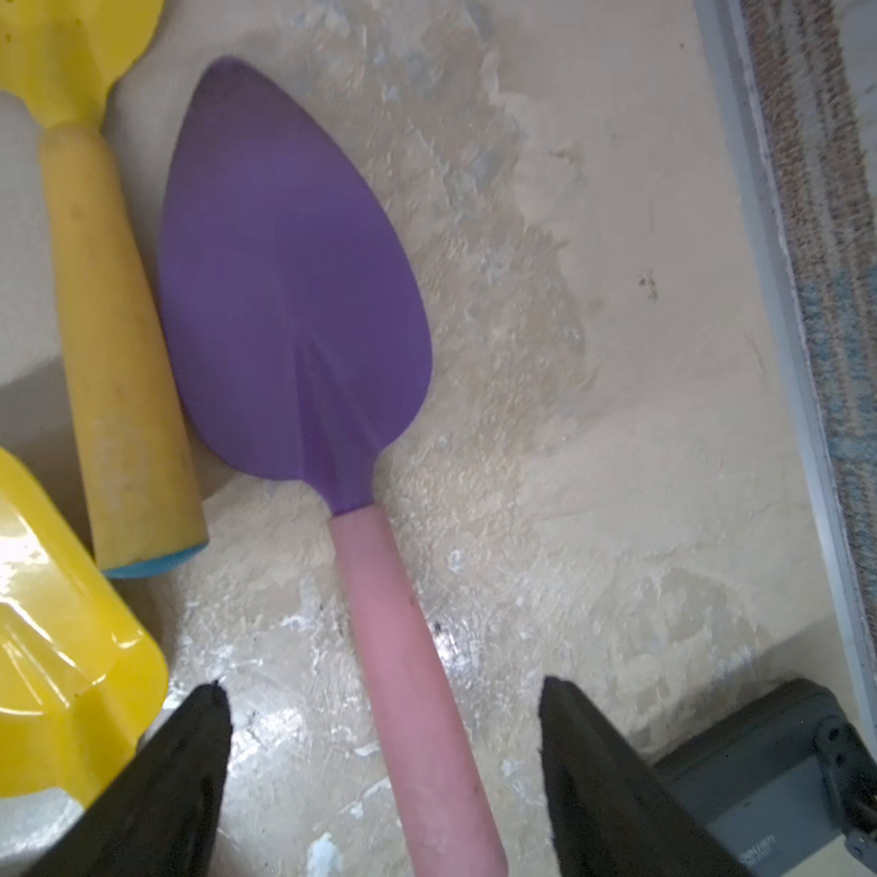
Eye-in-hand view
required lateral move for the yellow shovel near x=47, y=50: left
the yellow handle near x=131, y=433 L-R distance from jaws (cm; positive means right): -6.1
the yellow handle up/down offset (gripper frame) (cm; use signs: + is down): -3.5
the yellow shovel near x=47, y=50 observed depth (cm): 12.8
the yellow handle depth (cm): 11.8
